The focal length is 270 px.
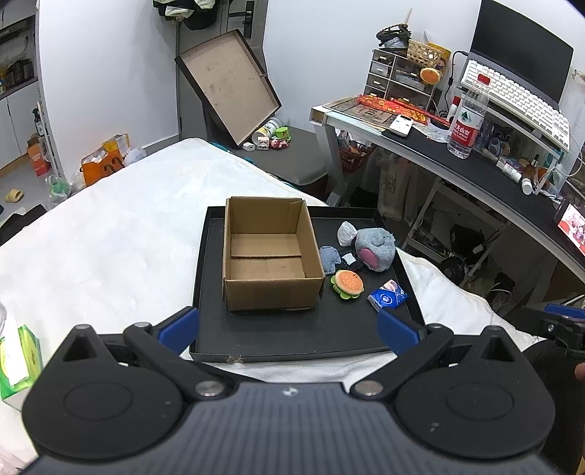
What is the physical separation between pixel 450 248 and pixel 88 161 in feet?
5.620

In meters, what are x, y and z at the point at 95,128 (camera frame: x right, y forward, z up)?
(-1.131, 1.183, 0.680)

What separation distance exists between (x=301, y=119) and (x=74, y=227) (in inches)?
38.61

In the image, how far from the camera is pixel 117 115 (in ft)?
4.142

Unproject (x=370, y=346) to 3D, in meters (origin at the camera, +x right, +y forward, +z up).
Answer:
(0.139, 0.426, -0.174)

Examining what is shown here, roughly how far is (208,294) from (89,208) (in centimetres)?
45.3

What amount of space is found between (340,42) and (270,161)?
0.570 m

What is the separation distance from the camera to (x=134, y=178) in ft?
2.253

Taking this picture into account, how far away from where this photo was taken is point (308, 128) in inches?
44.22

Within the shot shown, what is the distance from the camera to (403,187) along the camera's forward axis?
834 millimetres

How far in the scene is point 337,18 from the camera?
2.503 feet

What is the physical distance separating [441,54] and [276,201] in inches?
27.01

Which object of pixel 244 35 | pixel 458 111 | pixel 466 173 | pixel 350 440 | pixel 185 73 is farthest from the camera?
pixel 244 35

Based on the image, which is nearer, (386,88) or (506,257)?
(386,88)

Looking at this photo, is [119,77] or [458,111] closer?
[458,111]

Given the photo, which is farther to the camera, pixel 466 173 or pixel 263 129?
pixel 263 129

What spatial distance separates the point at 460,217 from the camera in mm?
898

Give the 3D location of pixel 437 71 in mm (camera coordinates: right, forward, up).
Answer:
(426, 573, 496)

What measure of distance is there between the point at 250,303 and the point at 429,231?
760mm

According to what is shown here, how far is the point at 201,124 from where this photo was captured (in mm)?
1557

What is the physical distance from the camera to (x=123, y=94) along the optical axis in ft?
3.993

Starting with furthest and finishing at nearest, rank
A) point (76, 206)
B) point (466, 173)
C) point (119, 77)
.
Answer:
point (119, 77), point (76, 206), point (466, 173)

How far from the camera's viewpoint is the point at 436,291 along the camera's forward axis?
1.667 feet
